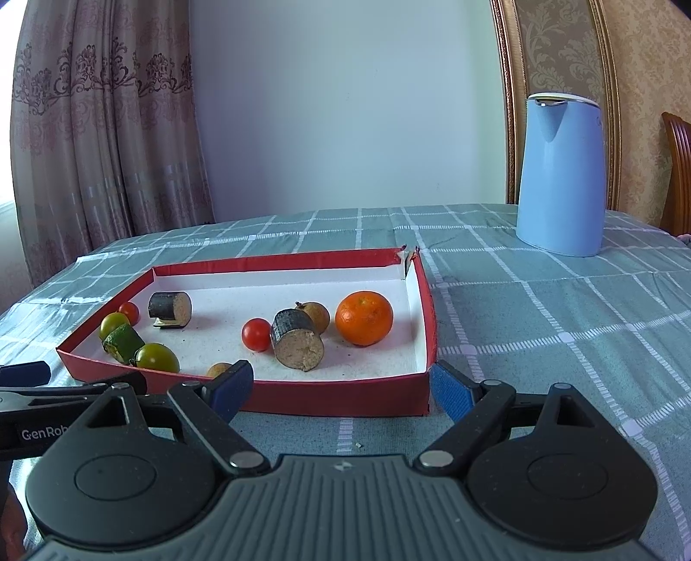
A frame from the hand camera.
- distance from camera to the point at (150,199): 999 millimeters
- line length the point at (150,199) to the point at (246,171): 421 millimeters
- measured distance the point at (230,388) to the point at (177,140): 1400 millimeters
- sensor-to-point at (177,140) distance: 1140 millimeters
